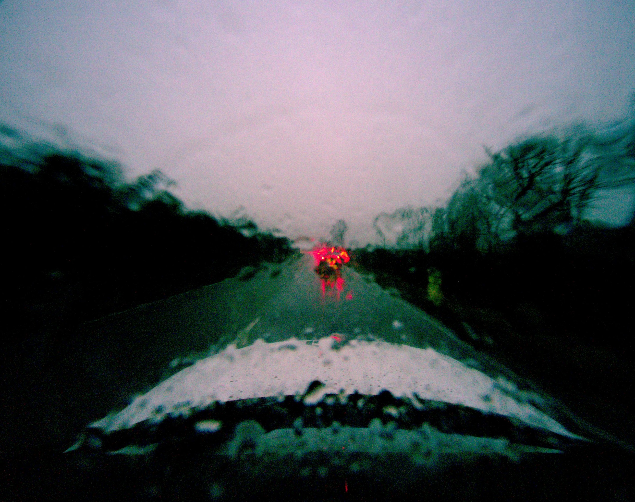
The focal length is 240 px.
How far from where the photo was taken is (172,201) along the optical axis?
1741cm

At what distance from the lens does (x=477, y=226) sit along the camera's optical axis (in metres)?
55.5

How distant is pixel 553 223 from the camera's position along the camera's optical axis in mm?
25035

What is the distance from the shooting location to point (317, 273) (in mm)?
16892

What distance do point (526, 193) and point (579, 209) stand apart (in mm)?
5530

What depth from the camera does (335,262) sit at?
1689 cm

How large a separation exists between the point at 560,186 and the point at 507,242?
15044 mm

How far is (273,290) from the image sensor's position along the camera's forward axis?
9.77m

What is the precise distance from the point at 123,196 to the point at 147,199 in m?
2.96

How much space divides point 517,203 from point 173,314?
44.1 metres

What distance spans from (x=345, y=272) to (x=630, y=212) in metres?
24.7

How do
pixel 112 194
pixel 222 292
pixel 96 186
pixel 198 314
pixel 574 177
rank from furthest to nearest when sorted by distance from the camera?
pixel 574 177, pixel 112 194, pixel 96 186, pixel 222 292, pixel 198 314

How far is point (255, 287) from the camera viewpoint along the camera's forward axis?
404 inches

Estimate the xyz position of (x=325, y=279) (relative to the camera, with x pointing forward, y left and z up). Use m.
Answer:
(16.83, -0.28, -2.08)

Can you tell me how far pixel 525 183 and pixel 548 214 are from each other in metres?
3.78

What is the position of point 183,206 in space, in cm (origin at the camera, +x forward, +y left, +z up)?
(1752, 1021, 314)

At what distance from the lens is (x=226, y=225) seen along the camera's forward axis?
3078 cm

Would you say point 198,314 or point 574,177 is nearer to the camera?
point 198,314

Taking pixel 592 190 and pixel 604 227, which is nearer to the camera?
pixel 604 227

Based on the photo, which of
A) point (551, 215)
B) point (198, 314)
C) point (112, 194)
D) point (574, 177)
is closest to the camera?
point (198, 314)

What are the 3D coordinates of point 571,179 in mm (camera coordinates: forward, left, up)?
(23202, -24345, 6789)

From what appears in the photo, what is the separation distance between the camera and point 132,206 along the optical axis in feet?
46.4

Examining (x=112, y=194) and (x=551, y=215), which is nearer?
(x=112, y=194)
